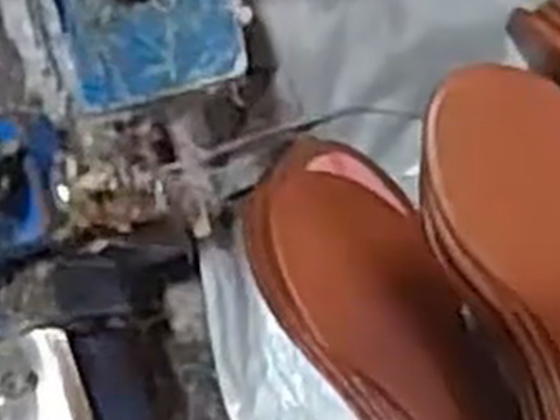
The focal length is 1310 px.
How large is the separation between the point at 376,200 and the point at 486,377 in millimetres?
101

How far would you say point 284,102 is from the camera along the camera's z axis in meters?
0.650

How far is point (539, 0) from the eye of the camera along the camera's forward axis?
64.8 cm

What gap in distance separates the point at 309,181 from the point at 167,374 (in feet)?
0.455

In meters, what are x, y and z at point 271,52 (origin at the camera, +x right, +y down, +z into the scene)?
(-0.004, -0.077, 0.645)

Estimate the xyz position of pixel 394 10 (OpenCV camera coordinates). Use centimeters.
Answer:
(5.6, -9.8, 64.9)

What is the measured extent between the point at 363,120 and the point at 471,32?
0.229 feet

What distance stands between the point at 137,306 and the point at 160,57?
26.4 cm

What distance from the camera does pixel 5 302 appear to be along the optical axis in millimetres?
438

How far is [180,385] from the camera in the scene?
0.689 m

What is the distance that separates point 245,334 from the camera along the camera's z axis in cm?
66.6

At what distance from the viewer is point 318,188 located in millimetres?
630

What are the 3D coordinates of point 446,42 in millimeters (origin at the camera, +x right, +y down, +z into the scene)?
(82, -82, 652)

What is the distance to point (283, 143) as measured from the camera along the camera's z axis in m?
0.654

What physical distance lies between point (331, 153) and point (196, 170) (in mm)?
69

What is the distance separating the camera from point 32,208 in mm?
398

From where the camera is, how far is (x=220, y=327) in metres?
0.654

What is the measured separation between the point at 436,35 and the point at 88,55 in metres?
0.243
